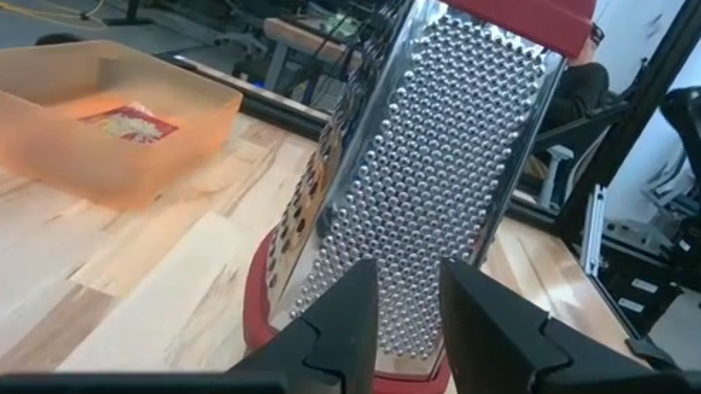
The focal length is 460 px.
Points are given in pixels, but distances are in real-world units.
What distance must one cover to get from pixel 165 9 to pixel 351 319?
5716 millimetres

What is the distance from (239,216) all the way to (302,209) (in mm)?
247

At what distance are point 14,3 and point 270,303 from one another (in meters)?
4.826

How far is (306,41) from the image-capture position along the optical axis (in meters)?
1.990

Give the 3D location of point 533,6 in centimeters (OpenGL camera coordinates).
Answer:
(6.8, 7.1, -16.8)

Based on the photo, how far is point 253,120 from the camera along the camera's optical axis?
28.91 inches

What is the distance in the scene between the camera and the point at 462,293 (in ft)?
0.279

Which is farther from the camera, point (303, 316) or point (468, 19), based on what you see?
point (468, 19)

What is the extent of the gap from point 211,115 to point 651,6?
5159 millimetres

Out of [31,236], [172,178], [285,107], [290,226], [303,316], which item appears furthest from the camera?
[285,107]

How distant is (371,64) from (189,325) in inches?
8.69

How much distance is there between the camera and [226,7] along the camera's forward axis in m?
4.882

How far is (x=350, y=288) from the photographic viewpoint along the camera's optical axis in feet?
0.285

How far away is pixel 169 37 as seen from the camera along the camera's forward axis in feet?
15.445

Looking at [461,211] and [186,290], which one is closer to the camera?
[461,211]

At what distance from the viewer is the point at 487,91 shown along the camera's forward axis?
183mm

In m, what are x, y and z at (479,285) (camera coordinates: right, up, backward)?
(0.025, -0.017, -0.087)

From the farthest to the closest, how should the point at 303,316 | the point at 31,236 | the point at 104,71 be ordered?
the point at 104,71 → the point at 31,236 → the point at 303,316

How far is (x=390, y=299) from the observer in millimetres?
215

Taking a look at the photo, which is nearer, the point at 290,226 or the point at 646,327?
the point at 290,226

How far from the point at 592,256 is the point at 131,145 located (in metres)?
0.647

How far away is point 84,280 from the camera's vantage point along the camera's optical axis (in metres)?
0.319

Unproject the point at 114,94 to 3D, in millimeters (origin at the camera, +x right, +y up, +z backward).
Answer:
(-307, 133, -610)
